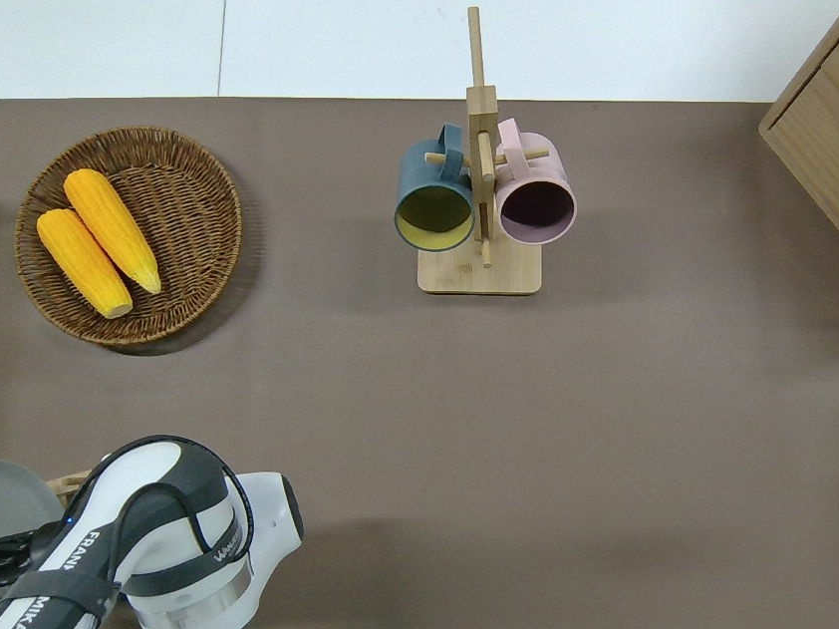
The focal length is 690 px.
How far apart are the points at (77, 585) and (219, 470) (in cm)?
13.3
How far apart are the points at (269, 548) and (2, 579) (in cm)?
23.5
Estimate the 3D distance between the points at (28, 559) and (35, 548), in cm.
1.0
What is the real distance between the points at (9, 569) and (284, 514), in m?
0.251
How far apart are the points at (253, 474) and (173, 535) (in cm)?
15.1
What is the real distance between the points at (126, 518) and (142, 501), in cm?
1.7
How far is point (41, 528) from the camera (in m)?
0.638
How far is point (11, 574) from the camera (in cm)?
61.4
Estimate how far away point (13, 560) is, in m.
0.645
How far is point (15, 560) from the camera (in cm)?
64.4
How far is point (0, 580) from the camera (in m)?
0.607
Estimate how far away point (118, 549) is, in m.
0.467
